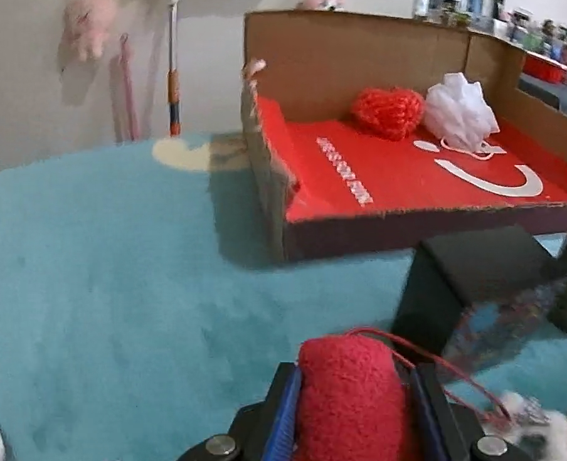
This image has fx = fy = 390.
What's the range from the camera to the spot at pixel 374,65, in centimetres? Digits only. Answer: 42.6
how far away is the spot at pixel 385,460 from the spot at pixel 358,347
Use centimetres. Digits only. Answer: 3.8
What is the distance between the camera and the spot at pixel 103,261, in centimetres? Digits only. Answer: 25.0
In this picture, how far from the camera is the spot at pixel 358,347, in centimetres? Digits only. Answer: 11.5
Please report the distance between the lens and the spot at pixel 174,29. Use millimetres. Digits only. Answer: 1040
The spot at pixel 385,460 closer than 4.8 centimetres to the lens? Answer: no
